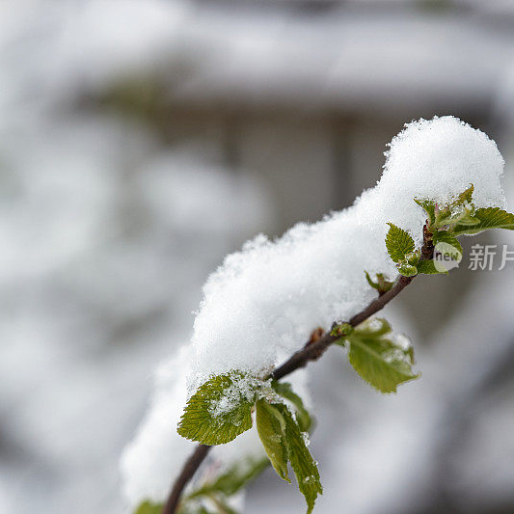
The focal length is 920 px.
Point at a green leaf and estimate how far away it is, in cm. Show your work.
Pixel: (302, 461)
Opposite edges: (284, 405), (311, 511)
Apparent size = √((311 - 284)² + (511 - 405)²) = 109 px
Actual size ≈ 2.7 cm
Depth = focal length · actual size / apparent size = 920 · 2.7 / 109 = 22.8 cm
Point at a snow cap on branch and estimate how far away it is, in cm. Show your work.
Pixel: (334, 253)
Opposite edges: (189, 377), (484, 134)
Apparent size = √((484 - 189)² + (377 - 134)²) = 382 px
Actual size ≈ 10.1 cm
Depth = focal length · actual size / apparent size = 920 · 10.1 / 382 = 24.3 cm
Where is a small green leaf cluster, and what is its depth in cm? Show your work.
Pixel: (444, 232)
Opposite edges: (366, 273), (501, 209)
Apparent size = √((501 - 366)² + (273 - 209)²) = 149 px
Actual size ≈ 3.5 cm
Depth = focal length · actual size / apparent size = 920 · 3.5 / 149 = 21.6 cm
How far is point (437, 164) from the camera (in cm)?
21.8
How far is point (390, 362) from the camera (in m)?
0.248
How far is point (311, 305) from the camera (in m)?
0.252
